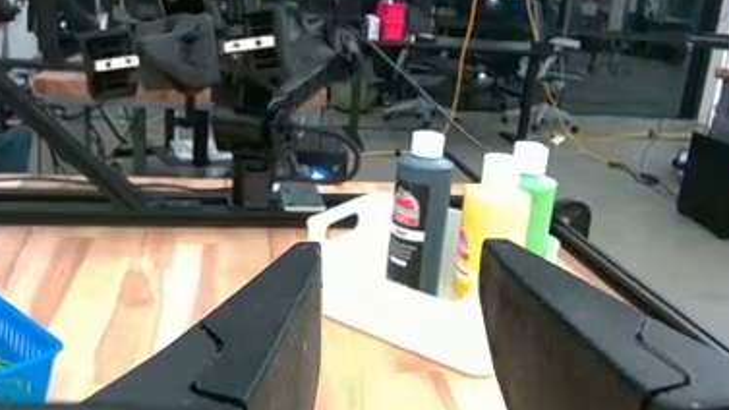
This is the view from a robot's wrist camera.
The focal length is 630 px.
Q: Along the approach direction, how far must the gripper still advance to reach the green bottle @ (544, 184)?
A. 150.6 cm
B. 60.0 cm
C. 37.9 cm
D. 95.1 cm
A: C.
Q: Quick one: fingertip distance to the yellow-orange bottle @ (497, 202)?
A. 35.6 cm
B. 73.9 cm
A: A.
Q: On which side, left or right, of the fingers is the green bottle @ (544, 184)?
A. right
B. left
A: A.
